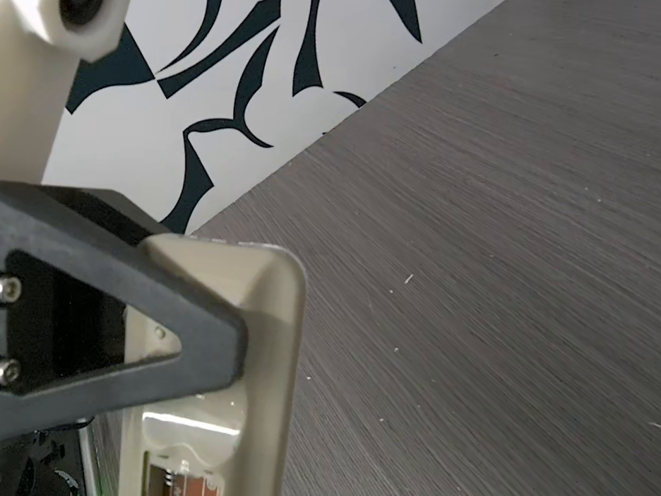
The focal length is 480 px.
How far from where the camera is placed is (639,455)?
1.082ft

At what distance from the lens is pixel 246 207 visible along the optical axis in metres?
0.60

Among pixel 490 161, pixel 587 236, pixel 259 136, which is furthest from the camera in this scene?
pixel 259 136

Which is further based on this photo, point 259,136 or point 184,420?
point 259,136

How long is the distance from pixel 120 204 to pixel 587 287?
1.178 ft

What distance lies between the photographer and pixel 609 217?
0.44 m

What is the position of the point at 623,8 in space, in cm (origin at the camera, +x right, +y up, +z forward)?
(26.8, 21.6, 60.4)

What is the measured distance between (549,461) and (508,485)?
0.03 metres

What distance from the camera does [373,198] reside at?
21.18 inches

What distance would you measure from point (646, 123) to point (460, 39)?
0.24m

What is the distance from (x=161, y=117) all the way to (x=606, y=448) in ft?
1.71

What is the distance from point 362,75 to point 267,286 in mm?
639

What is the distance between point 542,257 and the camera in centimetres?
43.5

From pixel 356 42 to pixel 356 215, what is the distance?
0.882 feet

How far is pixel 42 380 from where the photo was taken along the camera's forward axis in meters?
0.12

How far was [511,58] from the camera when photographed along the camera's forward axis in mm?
611

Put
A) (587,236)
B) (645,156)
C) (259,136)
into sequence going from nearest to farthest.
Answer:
(587,236) → (645,156) → (259,136)

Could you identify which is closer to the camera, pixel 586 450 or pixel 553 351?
pixel 586 450

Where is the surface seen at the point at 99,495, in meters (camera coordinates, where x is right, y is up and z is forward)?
(-0.210, -0.218, 0.388)

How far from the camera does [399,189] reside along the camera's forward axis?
0.53 metres

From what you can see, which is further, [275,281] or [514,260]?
[514,260]

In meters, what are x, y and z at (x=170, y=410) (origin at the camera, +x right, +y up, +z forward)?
(-0.042, -0.041, 0.118)

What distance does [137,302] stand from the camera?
10.5 centimetres
